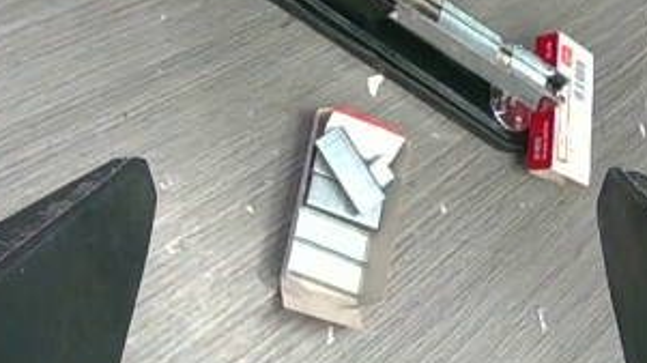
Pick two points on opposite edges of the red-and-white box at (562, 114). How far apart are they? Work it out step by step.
Physical span ≈ 7.1 cm
Endpoints: (557, 181), (569, 38)
Span in the image = √((569 − 557)² + (181 − 38)²) = 144 px
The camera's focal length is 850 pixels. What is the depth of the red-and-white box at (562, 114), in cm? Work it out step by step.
Depth = focal length × physical span / span in the image = 850 × 7.1 / 144 = 41.9 cm
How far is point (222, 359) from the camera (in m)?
0.293
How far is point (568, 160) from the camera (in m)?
0.397
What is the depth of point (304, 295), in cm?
31.4
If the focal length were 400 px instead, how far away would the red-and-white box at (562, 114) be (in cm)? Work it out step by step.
Depth = focal length × physical span / span in the image = 400 × 7.1 / 144 = 19.7 cm
